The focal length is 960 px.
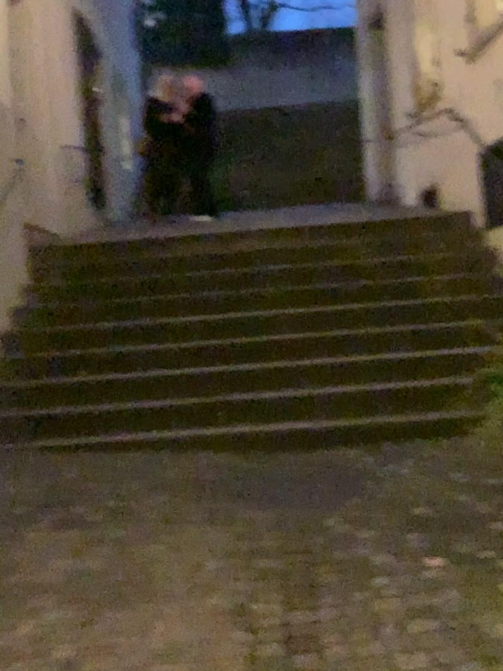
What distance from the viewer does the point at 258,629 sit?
3.08m

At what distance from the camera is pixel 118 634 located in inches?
122

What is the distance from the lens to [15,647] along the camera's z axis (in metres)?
3.06

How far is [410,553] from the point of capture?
3.61 metres

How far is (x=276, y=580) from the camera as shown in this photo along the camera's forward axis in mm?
3487

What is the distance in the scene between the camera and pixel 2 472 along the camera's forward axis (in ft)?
16.2

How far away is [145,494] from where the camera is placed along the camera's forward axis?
460 cm

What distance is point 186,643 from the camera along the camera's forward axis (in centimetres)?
301

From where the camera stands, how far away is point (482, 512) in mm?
3960
